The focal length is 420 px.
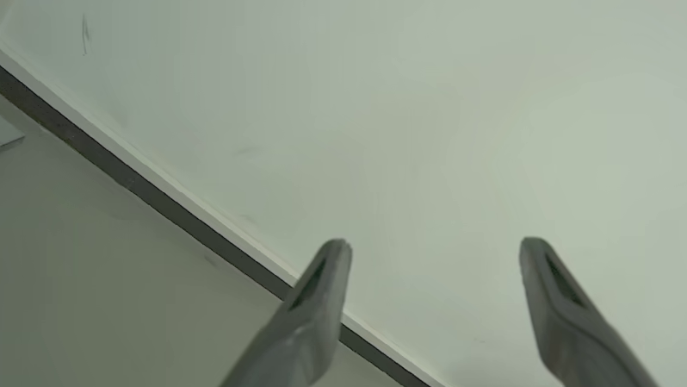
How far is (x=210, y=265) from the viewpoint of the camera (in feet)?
2.512

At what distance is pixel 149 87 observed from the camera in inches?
26.65

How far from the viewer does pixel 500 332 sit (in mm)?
765

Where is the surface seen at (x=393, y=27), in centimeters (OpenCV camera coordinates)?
(6.8, -22.3, 57.2)

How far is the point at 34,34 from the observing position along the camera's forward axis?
674 millimetres

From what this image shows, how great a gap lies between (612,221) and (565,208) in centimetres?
8.7

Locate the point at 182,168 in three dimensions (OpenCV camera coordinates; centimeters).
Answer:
(-25.0, -3.8, 72.7)

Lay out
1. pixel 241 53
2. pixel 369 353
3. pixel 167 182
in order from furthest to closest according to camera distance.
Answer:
pixel 369 353 → pixel 167 182 → pixel 241 53

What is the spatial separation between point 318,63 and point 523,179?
35.1cm

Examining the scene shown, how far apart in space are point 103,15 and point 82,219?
28.5 centimetres

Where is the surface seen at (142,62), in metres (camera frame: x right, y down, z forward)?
(-0.280, -0.185, 0.662)

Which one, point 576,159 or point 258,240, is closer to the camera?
point 576,159

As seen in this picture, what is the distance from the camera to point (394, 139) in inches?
25.12

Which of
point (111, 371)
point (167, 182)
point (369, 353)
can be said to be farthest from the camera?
point (369, 353)

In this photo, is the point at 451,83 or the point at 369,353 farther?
the point at 369,353

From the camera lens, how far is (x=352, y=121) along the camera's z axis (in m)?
0.639

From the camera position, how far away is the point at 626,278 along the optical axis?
66.3cm

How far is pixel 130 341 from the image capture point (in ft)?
1.947

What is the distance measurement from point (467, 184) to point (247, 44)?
1.235 feet

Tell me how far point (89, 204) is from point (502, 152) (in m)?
0.624

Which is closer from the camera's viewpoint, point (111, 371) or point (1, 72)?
point (111, 371)

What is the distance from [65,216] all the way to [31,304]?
145mm

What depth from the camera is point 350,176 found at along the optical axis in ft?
2.228
